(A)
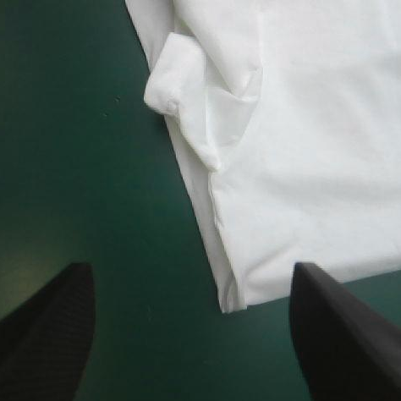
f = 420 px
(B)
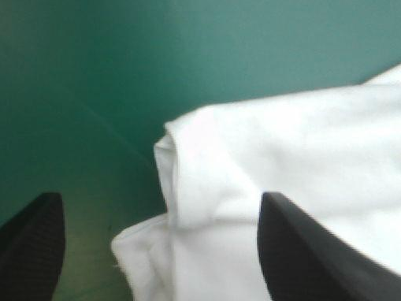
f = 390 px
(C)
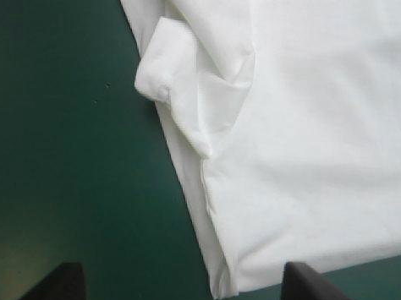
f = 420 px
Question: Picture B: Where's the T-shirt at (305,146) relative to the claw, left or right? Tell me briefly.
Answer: The T-shirt at (305,146) lies to the gripper's right.

